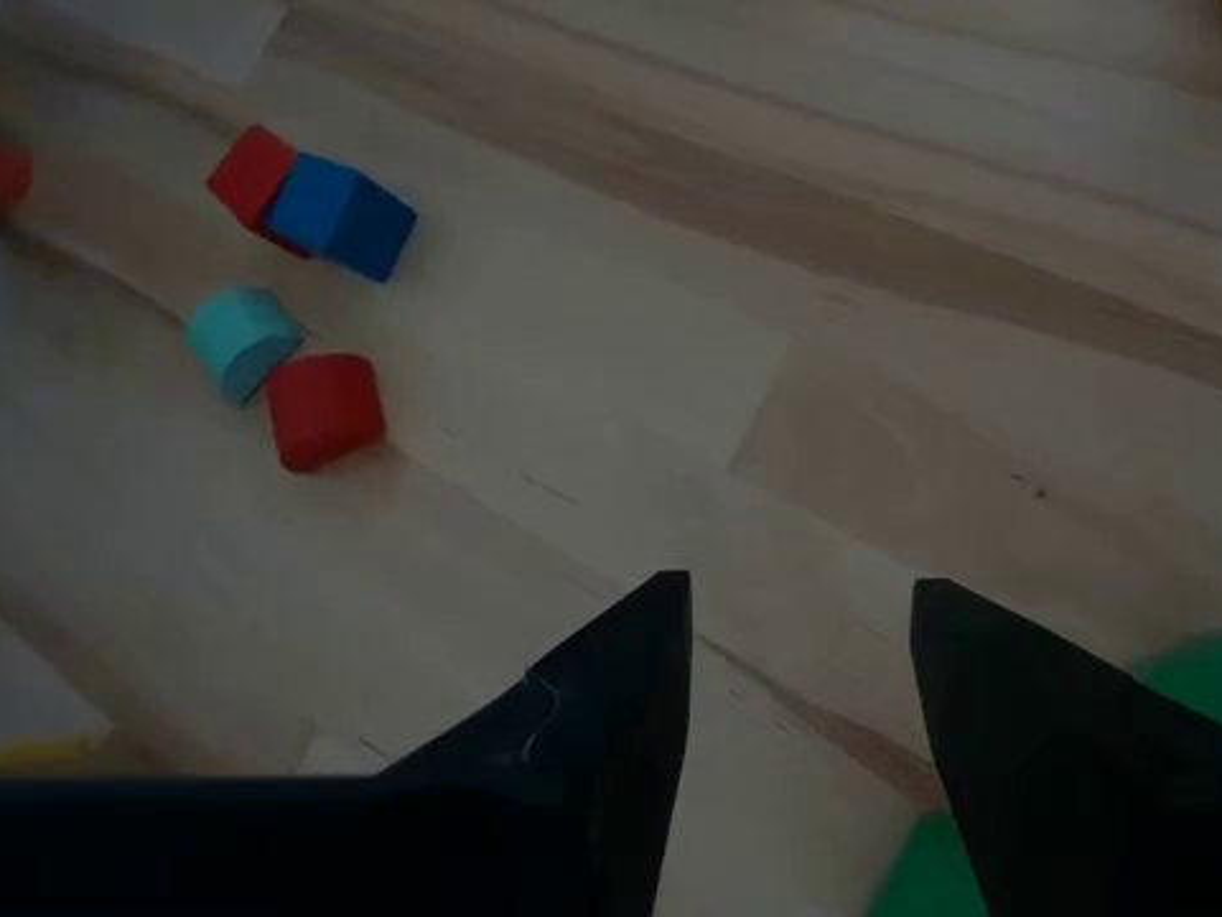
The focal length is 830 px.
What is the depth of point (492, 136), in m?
0.303
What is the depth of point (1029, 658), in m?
0.079
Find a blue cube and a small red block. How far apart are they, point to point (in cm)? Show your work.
Blue cube: at (337, 217), depth ≈ 27.8 cm
Small red block: at (327, 411), depth ≈ 27.9 cm
Gap across the image ≈ 6.5 cm
Depth gap = 27.9 - 27.8 = 0.1 cm
Total distance = sqrt(gap across the image^2 + depth gap^2) = sqrt(6.5^2 + 0.1^2) = 6.5 cm
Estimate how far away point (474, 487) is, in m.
0.278
